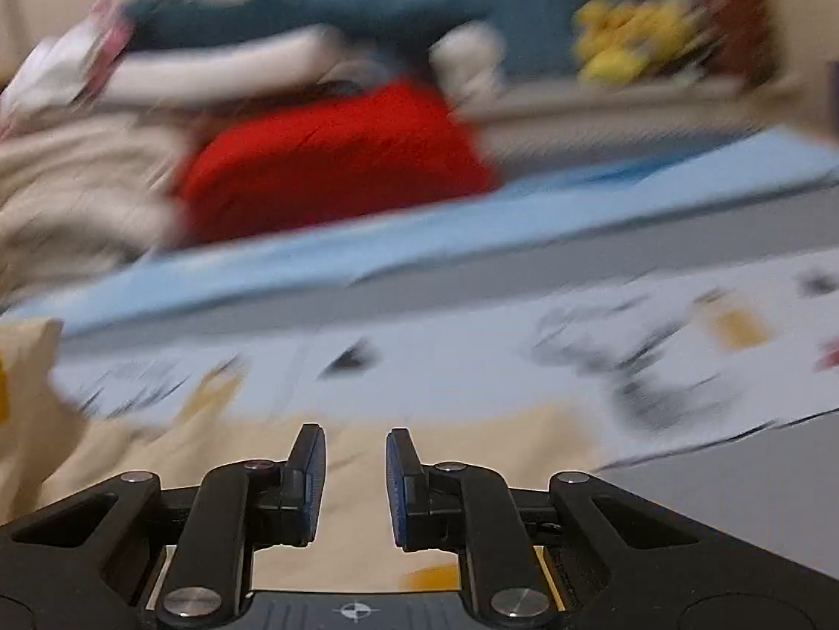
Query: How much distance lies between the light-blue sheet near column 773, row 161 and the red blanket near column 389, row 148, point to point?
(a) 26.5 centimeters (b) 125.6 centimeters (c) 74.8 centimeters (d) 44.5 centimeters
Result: (c) 74.8 centimeters
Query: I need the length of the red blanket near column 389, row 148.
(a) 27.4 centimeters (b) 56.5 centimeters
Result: (b) 56.5 centimeters
